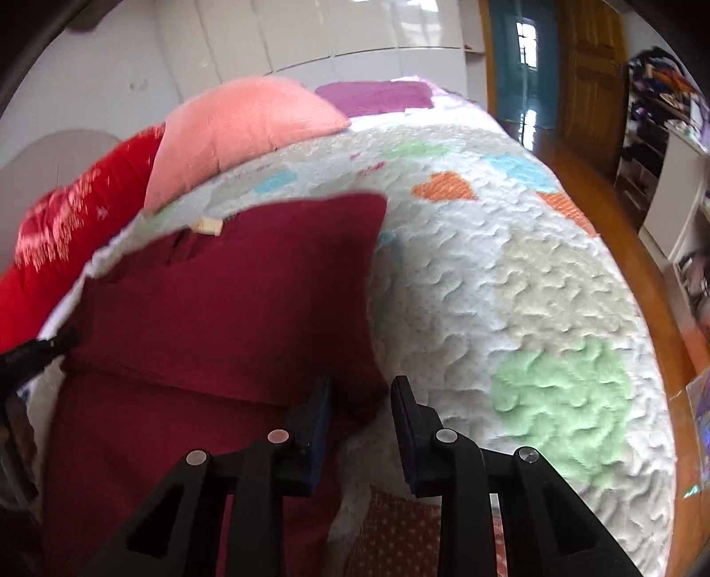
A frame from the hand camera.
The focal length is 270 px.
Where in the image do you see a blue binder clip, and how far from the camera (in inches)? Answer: The camera can't see the blue binder clip from here.
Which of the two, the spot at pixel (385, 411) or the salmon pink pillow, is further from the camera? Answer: The salmon pink pillow lies farther out.
